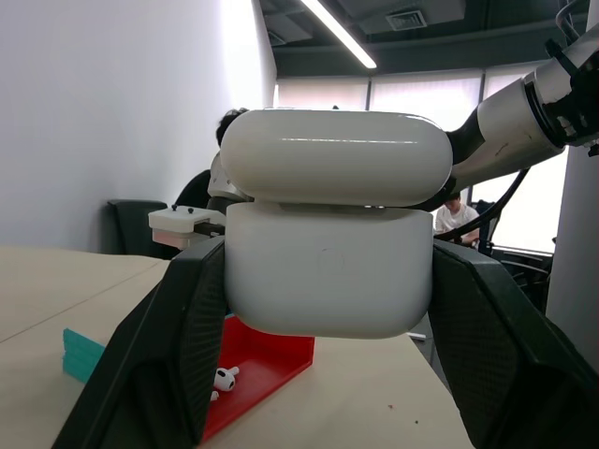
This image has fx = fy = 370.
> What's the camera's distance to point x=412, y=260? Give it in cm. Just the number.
8.3
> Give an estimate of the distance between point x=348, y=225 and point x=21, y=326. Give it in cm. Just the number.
44.3
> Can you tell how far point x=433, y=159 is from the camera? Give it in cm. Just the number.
7.6
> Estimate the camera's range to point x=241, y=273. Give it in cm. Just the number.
8.6
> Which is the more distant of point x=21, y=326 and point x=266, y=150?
point x=21, y=326
